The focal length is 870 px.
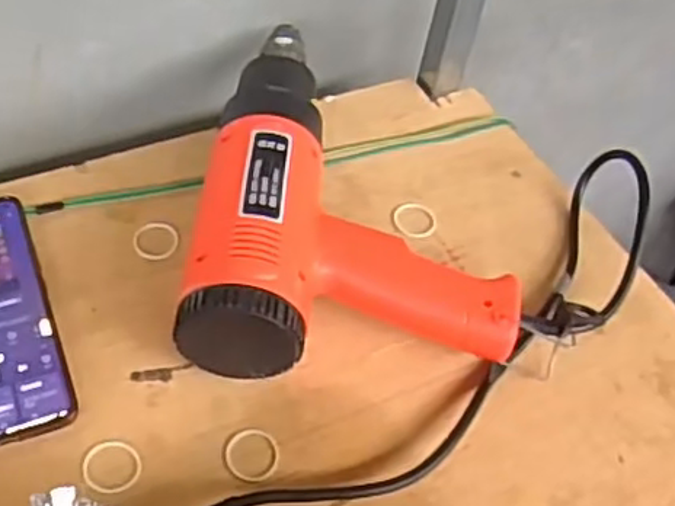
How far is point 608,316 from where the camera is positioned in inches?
20.72

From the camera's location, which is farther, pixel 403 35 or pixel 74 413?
pixel 403 35

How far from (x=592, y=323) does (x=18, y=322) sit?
0.331 m

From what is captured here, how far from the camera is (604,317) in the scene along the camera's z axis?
52.7 centimetres

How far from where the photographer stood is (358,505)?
1.511ft

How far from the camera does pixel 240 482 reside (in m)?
0.460

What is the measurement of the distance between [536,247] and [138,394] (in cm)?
28.1

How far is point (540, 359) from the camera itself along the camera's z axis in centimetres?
52.8

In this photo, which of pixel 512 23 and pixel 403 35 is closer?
pixel 403 35

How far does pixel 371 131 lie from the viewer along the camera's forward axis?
0.666 meters

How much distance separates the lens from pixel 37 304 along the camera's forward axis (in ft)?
1.642

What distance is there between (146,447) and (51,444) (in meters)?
0.049

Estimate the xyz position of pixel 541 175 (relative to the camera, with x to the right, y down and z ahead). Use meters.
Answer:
(0.146, -0.057, 0.639)

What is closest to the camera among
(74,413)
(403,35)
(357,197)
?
(74,413)

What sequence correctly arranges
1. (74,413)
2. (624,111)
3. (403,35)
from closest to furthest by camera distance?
(74,413), (403,35), (624,111)

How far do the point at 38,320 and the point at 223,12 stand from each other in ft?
0.889

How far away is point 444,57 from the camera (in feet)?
2.177

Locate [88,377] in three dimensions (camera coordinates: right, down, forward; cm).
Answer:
(-14.0, 6.9, 48.2)

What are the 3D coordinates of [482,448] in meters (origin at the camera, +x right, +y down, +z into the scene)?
(0.077, 0.105, 0.485)

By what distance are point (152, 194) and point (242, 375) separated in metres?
0.162

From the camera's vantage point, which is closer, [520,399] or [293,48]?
[520,399]

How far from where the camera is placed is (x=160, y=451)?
1.524ft

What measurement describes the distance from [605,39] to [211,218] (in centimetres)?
57.5
